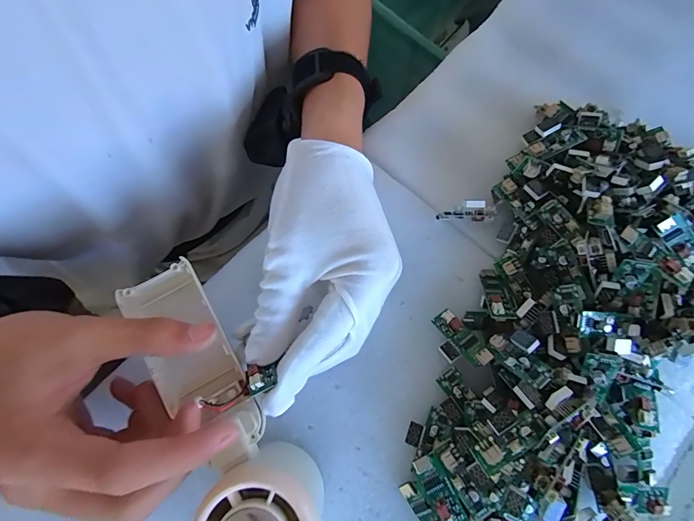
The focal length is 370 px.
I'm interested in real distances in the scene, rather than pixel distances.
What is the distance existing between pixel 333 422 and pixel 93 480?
0.119 m

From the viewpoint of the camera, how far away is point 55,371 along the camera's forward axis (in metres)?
0.169

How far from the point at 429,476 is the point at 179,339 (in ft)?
0.489

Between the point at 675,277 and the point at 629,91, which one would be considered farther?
the point at 629,91

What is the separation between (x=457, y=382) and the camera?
221 mm

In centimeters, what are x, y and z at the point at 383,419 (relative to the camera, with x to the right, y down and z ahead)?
(2.2, 9.4, 22.2)

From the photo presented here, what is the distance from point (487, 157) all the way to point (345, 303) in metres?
0.166

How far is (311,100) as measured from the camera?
0.235 m

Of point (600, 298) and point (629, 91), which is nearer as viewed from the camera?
point (600, 298)

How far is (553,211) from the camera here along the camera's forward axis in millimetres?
227

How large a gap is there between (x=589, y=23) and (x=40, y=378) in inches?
17.62

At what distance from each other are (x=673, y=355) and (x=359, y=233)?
184 mm

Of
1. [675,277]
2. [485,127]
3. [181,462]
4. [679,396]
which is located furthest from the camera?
[485,127]

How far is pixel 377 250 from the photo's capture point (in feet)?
0.608

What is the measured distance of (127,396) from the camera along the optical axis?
0.210 m

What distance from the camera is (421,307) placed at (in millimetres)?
240

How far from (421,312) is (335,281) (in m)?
0.078

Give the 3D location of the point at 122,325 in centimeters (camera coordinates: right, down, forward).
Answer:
(-10.8, 3.1, 18.0)

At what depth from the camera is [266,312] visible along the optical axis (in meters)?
0.189

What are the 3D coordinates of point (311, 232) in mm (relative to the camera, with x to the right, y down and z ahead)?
(-17, -14, 186)

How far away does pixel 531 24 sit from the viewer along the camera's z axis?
0.316 meters

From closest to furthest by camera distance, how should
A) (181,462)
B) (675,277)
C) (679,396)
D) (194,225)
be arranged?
(181,462), (675,277), (679,396), (194,225)

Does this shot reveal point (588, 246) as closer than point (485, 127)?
Yes
